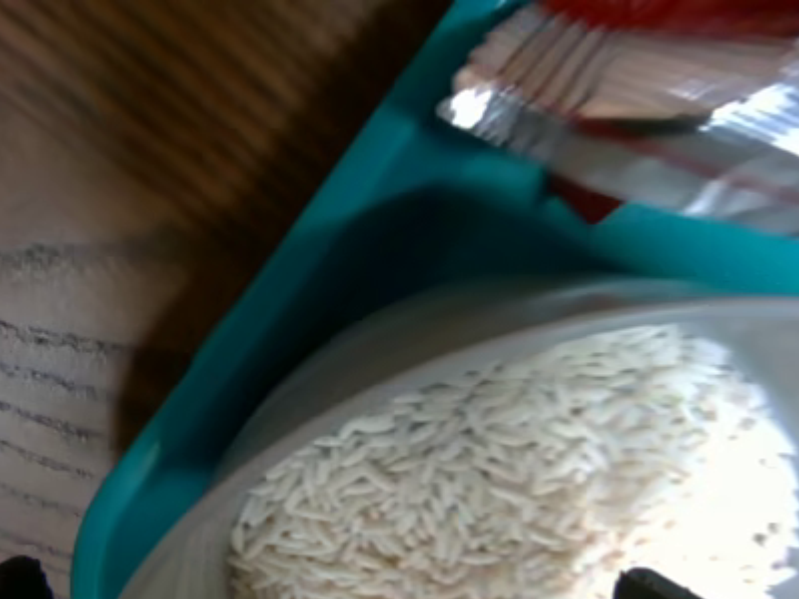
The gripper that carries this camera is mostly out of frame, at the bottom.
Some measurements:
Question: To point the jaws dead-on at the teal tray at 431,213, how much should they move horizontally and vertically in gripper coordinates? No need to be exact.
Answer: right: 1 centimetre, up: 5 centimetres

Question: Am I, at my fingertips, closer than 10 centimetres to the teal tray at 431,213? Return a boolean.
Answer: true

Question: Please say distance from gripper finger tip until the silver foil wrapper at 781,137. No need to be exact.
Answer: approximately 8 centimetres

